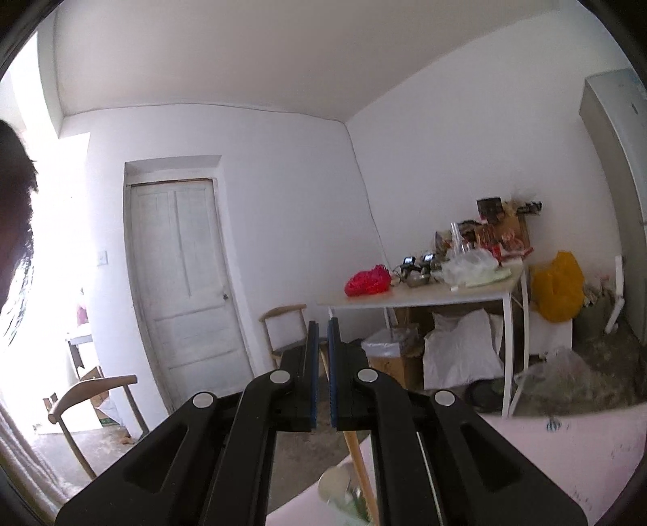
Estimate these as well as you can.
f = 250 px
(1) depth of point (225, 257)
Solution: ~2.05m
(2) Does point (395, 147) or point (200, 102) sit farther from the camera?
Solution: point (395, 147)
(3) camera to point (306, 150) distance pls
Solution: ~2.48m
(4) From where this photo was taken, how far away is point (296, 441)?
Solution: ~1.18m
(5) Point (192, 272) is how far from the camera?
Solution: ~1.87m
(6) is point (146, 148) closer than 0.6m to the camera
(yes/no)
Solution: no
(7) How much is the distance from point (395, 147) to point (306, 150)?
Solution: ~0.97m
